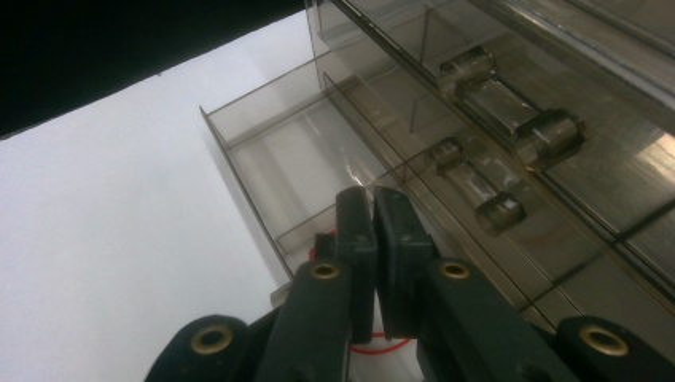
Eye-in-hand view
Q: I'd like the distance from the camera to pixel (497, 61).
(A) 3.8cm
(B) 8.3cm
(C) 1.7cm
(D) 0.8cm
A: (B) 8.3cm
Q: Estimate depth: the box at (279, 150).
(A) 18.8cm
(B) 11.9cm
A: (A) 18.8cm
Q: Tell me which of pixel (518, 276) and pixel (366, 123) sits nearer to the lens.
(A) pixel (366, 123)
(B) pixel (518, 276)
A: (B) pixel (518, 276)
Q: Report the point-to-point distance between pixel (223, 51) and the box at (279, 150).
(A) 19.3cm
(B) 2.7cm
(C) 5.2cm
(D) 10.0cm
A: (D) 10.0cm
